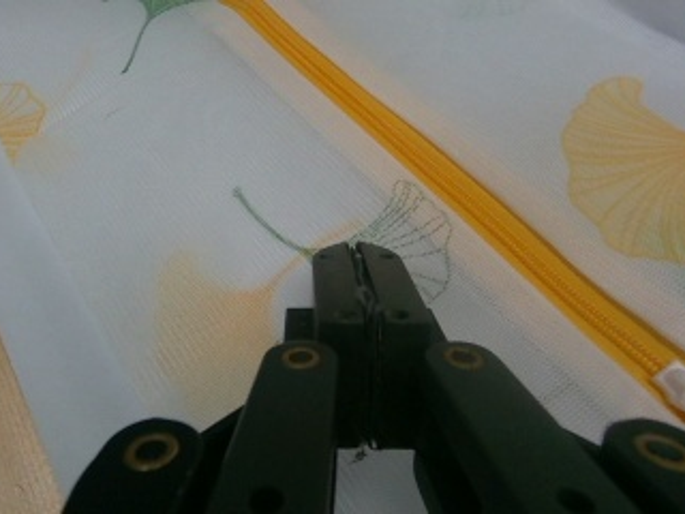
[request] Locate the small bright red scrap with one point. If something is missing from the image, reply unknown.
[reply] unknown
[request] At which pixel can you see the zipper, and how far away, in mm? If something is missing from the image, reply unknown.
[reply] <461, 187>, 119 millimetres
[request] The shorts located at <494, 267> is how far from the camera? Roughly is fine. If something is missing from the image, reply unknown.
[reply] unknown
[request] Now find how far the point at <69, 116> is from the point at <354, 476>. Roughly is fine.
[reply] 141 millimetres
